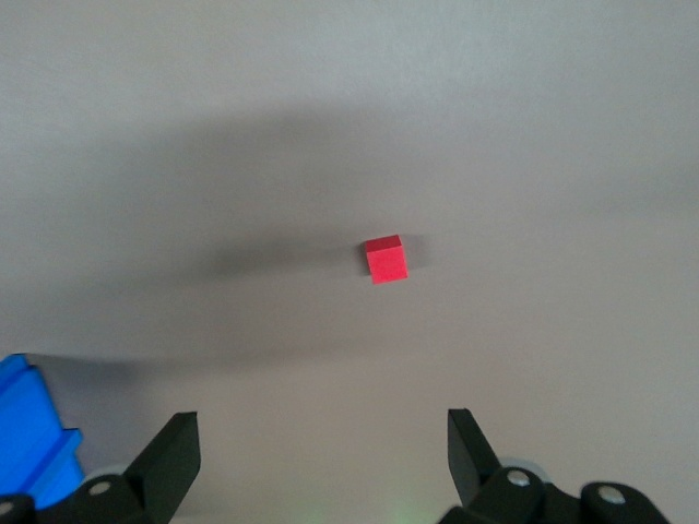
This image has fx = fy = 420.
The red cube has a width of 3.5 centimetres.
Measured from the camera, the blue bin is 48.0 centimetres away.
